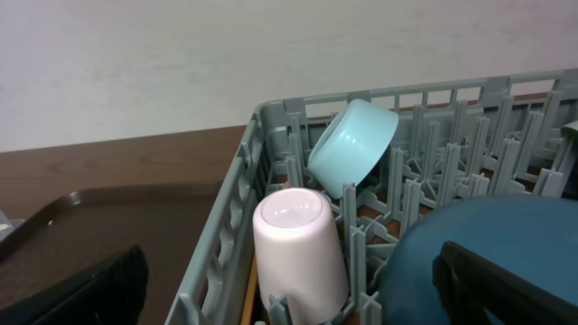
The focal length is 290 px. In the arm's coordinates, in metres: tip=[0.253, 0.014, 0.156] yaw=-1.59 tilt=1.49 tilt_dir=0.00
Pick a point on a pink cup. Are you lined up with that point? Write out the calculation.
Pink cup: at (302, 273)
Going straight down, the gripper lands: below the picture
Offset right in the picture ≈ -0.004 m
Offset up in the picture ≈ 0.068 m
Picture right, in the arm's axes = (cos(yaw), sin(yaw)) = (cos(-1.59), sin(-1.59)) = (-0.019, -1.000)
Picture up, in the arm's axes = (-sin(yaw), cos(yaw)) = (1.000, -0.019)
Move = offset right * picture right + offset up * picture up = -0.004 * (-0.019, -1.000) + 0.068 * (1.000, -0.019) = (0.068, 0.003) m
Target = tip + move = (0.253, 0.014) + (0.068, 0.003) = (0.321, 0.017) m
Length of the move = sqrt(0.068^2 + 0.003^2) = 0.068 m
Lined up (within 0.02 m)? 0.068 >= 0.02, so no
